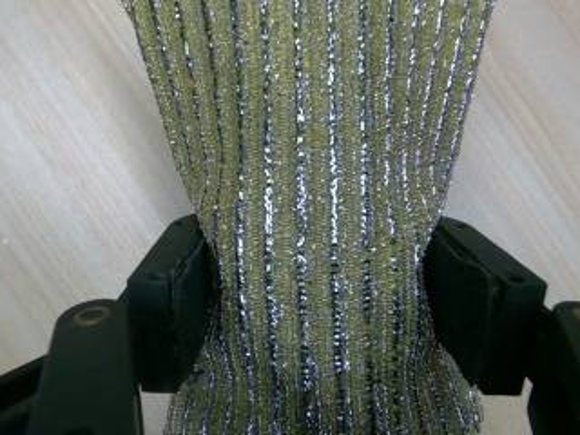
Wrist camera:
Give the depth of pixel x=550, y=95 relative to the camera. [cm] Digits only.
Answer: 13.8
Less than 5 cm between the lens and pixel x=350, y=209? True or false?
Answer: false
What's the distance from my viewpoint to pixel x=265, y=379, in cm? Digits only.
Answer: 8.1
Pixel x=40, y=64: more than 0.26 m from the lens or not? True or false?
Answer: false
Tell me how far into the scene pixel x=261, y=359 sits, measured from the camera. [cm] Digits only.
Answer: 8.0
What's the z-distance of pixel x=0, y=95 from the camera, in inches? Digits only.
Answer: 4.9
